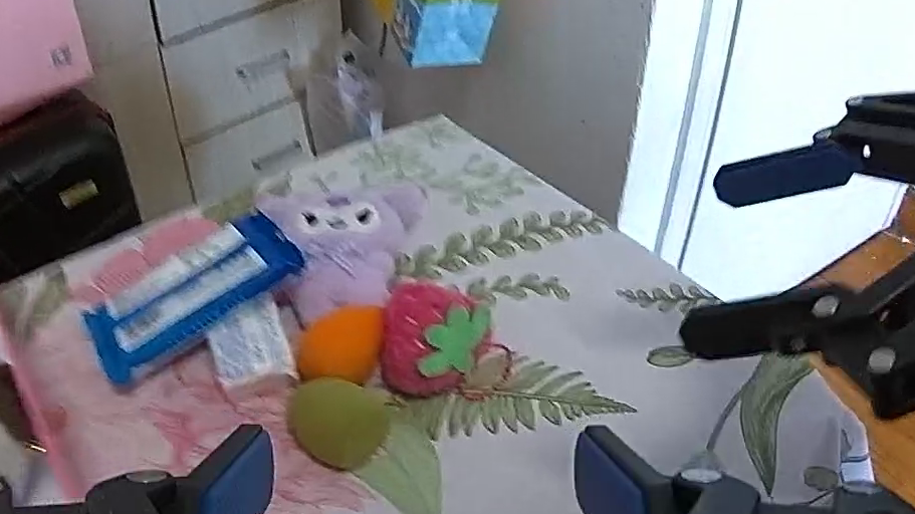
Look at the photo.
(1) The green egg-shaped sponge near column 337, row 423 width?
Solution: about 49 mm
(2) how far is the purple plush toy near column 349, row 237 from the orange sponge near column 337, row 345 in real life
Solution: about 83 mm
